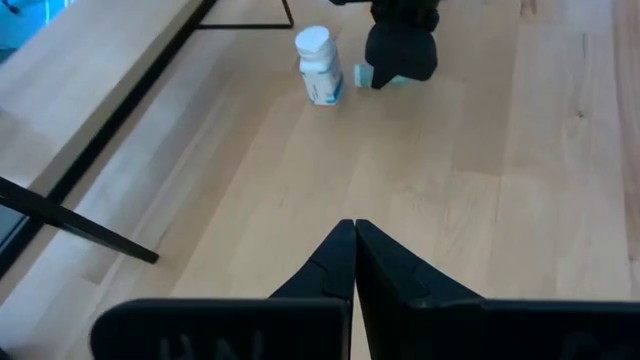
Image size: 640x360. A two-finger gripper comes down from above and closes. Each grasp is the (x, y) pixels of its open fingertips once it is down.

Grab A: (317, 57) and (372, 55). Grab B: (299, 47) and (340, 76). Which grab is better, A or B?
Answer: B

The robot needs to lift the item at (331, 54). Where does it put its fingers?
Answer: [[292, 70], [347, 51]]

